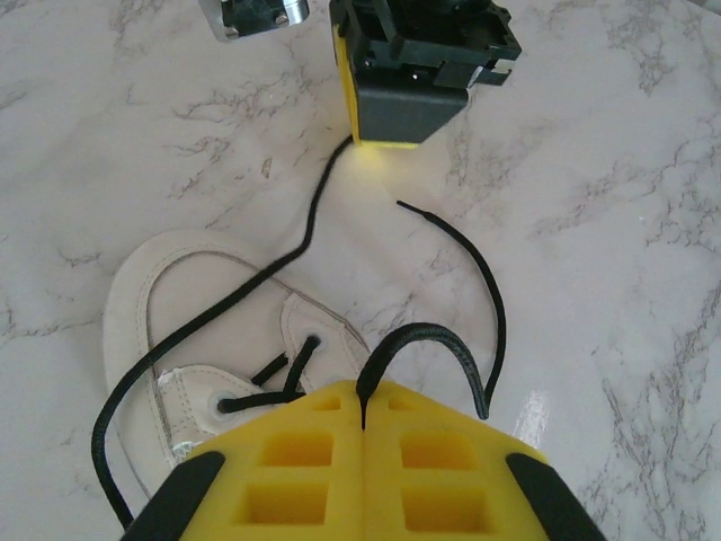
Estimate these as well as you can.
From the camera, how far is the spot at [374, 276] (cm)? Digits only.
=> 22.8
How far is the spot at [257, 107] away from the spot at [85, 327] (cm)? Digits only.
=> 15.4
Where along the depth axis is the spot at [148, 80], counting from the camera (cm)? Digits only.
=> 25.6
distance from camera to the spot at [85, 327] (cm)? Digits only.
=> 18.9
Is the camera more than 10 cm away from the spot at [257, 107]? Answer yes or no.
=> Yes
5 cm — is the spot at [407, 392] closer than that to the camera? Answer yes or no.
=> No
